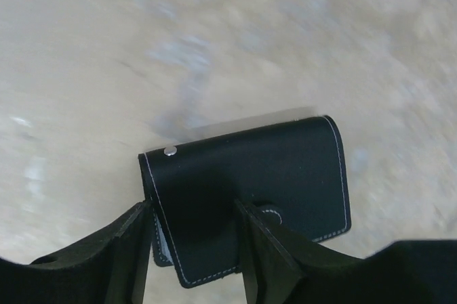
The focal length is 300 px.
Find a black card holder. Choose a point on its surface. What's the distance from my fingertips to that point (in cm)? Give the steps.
Where the fingertips would meet: at (194, 199), depth ≈ 14.8 cm
Black card holder: at (272, 166), depth ≈ 15.6 cm
Ahead = object depth − fingertip depth = 15.6 − 14.8 = 0.8 cm
Right of the fingertips ≈ 4.1 cm
Down from the fingertips ≈ -1.6 cm
Total distance = √(ahead² + right² + down²) = √(0.8² + 4.1² + (-1.6)²) = 4.5 cm
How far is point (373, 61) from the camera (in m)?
0.176
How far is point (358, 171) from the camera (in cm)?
18.9
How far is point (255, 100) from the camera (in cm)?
16.7
